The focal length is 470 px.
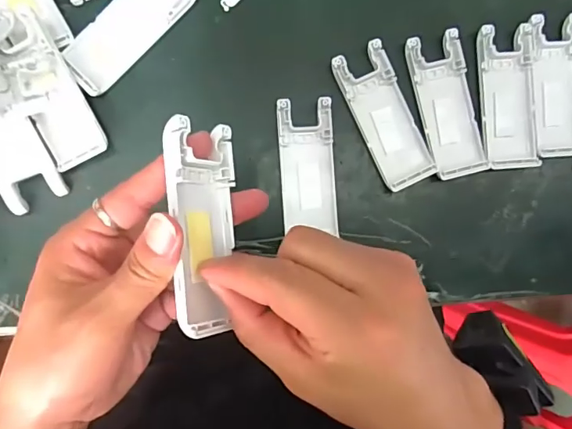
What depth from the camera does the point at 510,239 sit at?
36.0cm

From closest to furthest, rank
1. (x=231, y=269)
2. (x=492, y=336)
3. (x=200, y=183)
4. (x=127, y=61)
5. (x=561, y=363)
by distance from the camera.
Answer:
(x=231, y=269) → (x=200, y=183) → (x=492, y=336) → (x=127, y=61) → (x=561, y=363)

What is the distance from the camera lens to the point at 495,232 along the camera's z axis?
0.359 m

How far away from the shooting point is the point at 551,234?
1.187ft

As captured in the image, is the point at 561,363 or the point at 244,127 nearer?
the point at 244,127

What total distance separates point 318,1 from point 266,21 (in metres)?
0.040

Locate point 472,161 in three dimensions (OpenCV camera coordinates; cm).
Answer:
(13.7, -3.9, 35.1)

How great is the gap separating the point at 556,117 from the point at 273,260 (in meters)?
0.281

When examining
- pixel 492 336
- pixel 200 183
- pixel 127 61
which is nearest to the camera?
pixel 200 183

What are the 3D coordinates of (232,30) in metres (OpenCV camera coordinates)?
(-0.039, -0.133, 0.343)

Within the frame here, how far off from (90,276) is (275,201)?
149 millimetres

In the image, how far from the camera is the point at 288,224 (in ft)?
1.117

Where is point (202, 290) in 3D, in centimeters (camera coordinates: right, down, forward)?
(-4.1, 3.7, 23.0)

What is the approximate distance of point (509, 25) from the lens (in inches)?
14.04

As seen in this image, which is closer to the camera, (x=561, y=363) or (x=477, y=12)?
(x=477, y=12)

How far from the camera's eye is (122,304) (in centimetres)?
21.1

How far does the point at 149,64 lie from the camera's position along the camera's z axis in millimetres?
339

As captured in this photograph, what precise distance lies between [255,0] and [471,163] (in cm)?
19.7

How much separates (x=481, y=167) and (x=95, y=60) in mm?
287

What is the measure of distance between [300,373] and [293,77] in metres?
0.216

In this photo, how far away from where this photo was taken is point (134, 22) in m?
0.333

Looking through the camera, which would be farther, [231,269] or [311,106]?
[311,106]

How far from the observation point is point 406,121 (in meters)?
0.351
